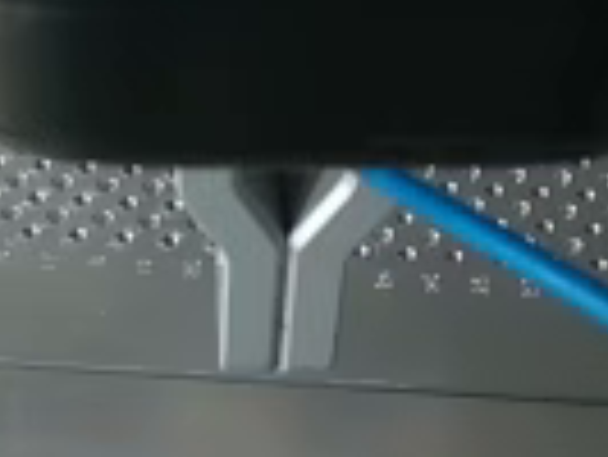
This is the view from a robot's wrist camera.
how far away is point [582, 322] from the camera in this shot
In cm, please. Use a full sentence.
The range from the camera to point [582, 322] is 57.6 centimeters.
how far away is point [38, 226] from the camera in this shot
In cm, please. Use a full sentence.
The range from the camera to point [38, 226] is 58.3 centimeters.
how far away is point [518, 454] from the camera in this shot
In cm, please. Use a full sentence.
The range from the camera to point [518, 454] is 52.9 centimeters.
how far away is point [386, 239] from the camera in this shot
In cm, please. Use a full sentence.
The range from the camera to point [386, 239] is 59.7 centimeters.
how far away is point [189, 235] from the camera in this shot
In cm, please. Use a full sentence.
The range from the camera to point [189, 235] is 58.9 centimeters.
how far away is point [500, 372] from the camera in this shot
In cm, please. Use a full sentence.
The range from the camera to point [500, 372] is 55.4 centimeters.
